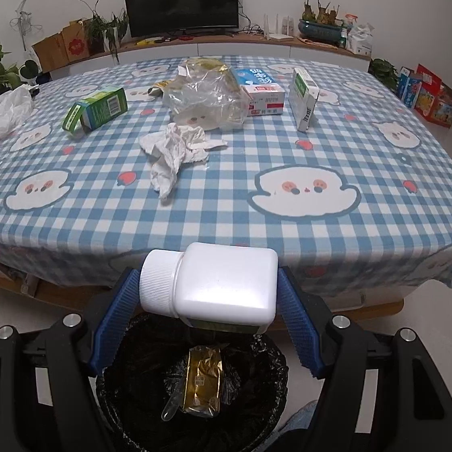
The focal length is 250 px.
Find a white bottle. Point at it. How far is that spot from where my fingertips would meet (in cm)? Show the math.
Where the fingertips would meet: pixel (211, 277), depth ≈ 12.9 cm
White bottle: pixel (217, 287), depth ≈ 11.0 cm
Ahead = object depth - fingertip depth = 11.0 - 12.9 = -1.9 cm
Right of the fingertips ≈ 0.3 cm
Down from the fingertips ≈ -0.1 cm
Straight-line distance = sqrt(ahead^2 + right^2 + down^2) = sqrt((-1.9)^2 + 0.3^2 + (-0.1)^2) = 1.9 cm
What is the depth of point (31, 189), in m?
0.278
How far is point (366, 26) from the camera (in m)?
1.020
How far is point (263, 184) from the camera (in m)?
0.257
